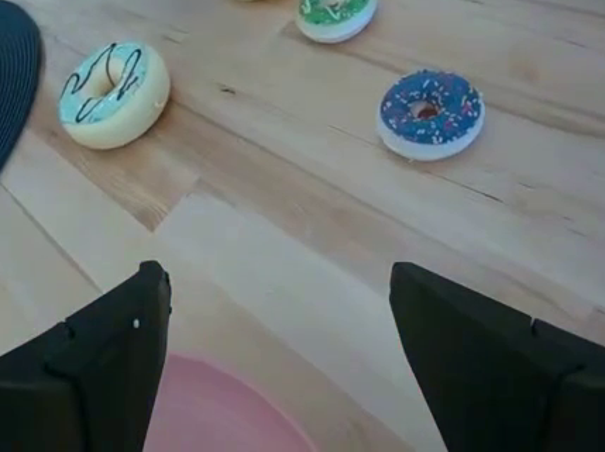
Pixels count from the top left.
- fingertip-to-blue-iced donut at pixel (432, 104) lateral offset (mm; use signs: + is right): 85
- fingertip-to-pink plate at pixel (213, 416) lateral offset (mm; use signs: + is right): -21
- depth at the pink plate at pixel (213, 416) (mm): 194
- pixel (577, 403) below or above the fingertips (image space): below
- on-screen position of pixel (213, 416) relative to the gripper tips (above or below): below
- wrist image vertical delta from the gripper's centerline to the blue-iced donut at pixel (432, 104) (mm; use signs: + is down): -21
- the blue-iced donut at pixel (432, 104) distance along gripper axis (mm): 131
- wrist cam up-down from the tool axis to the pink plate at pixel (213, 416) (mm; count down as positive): 98
